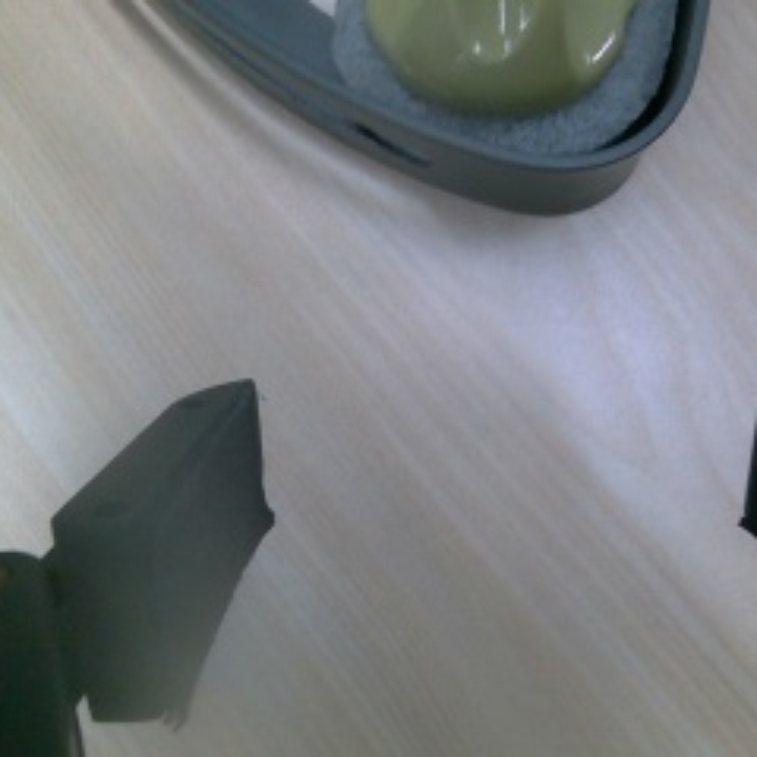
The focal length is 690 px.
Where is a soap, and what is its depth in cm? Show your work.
Location: (496, 36)
Edges: (386, 58), (616, 58)
Span in pixels = 616 - 386 = 230 px
Physical span ≈ 5.0 cm
Distance from the camera = focal length · physical span / span in pixels = 690 · 5.0 / 230 = 15.0 cm
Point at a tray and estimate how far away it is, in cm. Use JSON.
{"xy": [411, 140], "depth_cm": 15.5}
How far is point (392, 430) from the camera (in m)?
0.183
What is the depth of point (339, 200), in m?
0.183
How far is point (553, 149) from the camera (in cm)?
15.5
